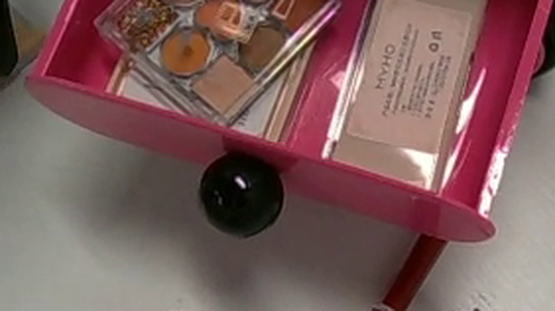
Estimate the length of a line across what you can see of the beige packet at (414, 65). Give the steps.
Physical size ≈ 4.4 cm
Endpoints: (356, 52), (467, 78)
Apparent size = √((467 − 356)² + (78 − 52)²) = 114 px
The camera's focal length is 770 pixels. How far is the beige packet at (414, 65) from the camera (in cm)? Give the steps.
Distance from the camera = focal length × physical size / apparent size = 770 × 4.4 / 114 = 29.7 cm
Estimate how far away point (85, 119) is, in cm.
29.2
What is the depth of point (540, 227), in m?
0.351
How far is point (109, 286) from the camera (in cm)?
34.0
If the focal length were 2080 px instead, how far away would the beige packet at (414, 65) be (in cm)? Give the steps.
Distance from the camera = focal length × physical size / apparent size = 2080 × 4.4 / 114 = 80.3 cm
